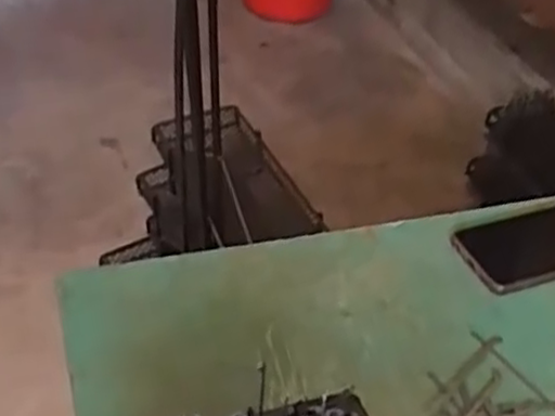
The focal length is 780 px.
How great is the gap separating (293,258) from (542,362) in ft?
0.700

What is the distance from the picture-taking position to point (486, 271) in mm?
659

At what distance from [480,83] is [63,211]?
1042 millimetres

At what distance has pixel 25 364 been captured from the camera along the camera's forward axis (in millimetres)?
1305

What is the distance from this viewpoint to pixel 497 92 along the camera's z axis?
1.873 meters

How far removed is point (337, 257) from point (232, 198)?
420mm

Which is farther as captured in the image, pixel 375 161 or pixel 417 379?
pixel 375 161

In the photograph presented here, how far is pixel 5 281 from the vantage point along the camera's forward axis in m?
1.443

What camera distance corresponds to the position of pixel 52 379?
50.48 inches

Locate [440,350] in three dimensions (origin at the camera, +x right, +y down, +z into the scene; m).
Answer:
(0.125, 0.109, 0.594)

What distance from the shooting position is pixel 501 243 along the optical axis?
68.3 cm

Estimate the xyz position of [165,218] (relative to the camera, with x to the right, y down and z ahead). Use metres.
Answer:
(-0.186, 0.017, 1.310)

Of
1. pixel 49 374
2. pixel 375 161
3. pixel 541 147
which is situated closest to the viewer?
pixel 49 374

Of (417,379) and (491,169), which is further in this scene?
(491,169)

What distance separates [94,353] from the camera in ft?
1.877

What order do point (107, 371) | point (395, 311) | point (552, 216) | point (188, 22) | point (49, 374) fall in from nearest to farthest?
point (107, 371) → point (395, 311) → point (552, 216) → point (188, 22) → point (49, 374)

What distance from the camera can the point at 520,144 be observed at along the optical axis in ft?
5.614

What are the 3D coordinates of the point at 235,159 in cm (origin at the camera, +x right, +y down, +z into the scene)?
(-7.2, -8.4, 136.4)

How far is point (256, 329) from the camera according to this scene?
1.939 ft

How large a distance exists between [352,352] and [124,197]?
115.2 centimetres

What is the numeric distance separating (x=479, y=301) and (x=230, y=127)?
2.587ft

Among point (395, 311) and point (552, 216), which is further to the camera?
point (552, 216)

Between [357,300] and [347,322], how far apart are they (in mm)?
26
